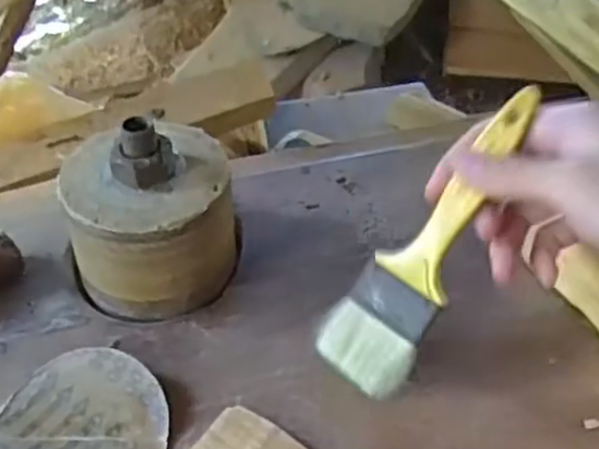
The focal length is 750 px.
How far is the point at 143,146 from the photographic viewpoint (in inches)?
16.69

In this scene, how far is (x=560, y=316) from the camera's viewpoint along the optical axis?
1.514 ft

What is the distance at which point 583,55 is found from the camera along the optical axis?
0.639 meters

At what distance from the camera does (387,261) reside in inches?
16.19

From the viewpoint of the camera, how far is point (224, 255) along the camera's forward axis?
0.459 meters

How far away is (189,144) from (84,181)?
0.220 feet

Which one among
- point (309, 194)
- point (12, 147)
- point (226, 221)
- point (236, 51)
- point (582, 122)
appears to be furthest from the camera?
point (236, 51)

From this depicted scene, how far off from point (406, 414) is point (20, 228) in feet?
0.963

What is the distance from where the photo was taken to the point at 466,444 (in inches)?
15.66

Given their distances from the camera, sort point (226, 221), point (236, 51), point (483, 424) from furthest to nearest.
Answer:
point (236, 51) > point (226, 221) > point (483, 424)

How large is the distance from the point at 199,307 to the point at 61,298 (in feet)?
0.287

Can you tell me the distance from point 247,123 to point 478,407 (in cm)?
35.4

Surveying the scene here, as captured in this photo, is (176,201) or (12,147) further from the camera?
(12,147)

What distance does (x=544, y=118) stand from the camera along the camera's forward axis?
378 mm

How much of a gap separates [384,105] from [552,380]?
0.419m

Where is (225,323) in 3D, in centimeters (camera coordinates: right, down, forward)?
(-4.5, 6.0, 45.3)

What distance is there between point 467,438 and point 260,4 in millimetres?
1466

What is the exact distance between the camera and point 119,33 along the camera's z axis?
2.318 meters

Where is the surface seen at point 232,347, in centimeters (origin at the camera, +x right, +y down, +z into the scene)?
(-3.9, 7.2, 44.1)

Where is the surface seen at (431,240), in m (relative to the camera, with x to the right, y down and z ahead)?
(0.070, 0.008, 0.403)

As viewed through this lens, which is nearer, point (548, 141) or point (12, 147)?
point (548, 141)

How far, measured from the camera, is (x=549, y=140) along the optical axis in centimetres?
37.7

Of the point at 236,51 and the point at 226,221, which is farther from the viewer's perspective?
the point at 236,51
